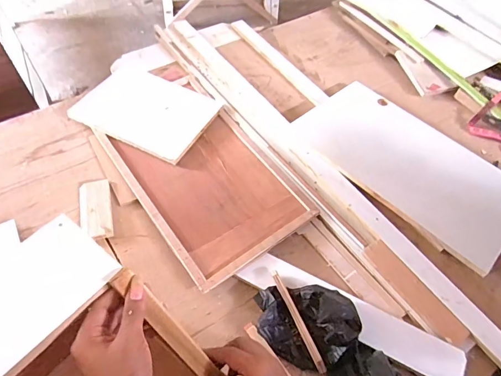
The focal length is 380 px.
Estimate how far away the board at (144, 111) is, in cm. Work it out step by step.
Opposite edges: (68, 115), (221, 106)
Actual size ≈ 43.3 cm
Apparent size = √((221 - 68)² + (115 - 106)²) = 153 px
Distance = focal length · actual size / apparent size = 380 · 43.3 / 153 = 107.5 cm
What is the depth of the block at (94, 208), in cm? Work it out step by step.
Opposite edges: (93, 180), (97, 237)
Actual size ≈ 13.7 cm
Apparent size = √((97 - 93)² + (237 - 180)²) = 57 px
Distance = focal length · actual size / apparent size = 380 · 13.7 / 57 = 91.3 cm
